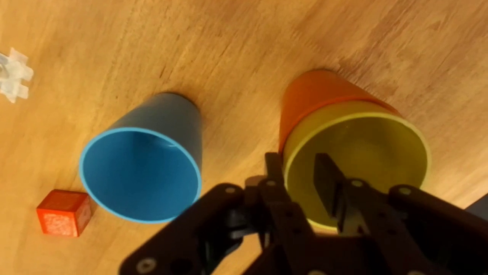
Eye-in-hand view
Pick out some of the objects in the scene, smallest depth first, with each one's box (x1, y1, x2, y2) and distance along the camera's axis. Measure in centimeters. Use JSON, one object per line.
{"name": "orange cup", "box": [279, 70, 400, 154], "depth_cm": 17.8}
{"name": "white plastic piece", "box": [0, 48, 34, 103], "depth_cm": 22.8}
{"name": "blue cup", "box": [79, 93, 202, 223], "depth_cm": 23.5}
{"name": "red cube", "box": [37, 189, 92, 237], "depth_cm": 27.3}

